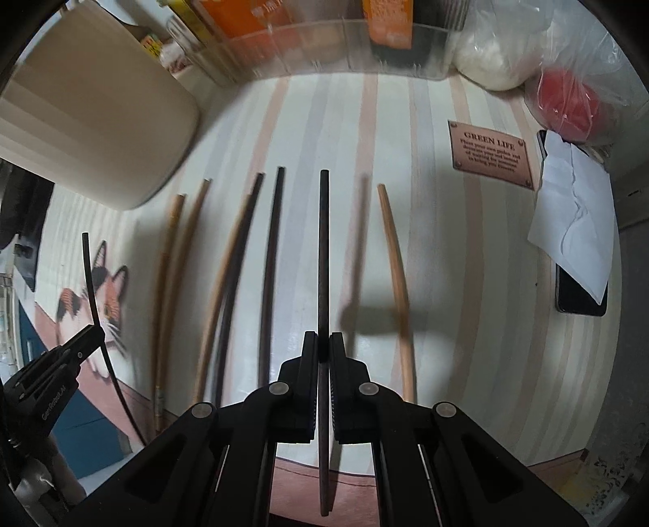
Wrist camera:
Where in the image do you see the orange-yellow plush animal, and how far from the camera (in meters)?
No orange-yellow plush animal in view, so I can't say.
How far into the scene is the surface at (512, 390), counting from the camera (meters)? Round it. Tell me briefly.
Roughly 0.12 m from the viewpoint.
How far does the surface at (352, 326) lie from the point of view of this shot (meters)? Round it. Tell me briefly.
Depth: 0.15 m.
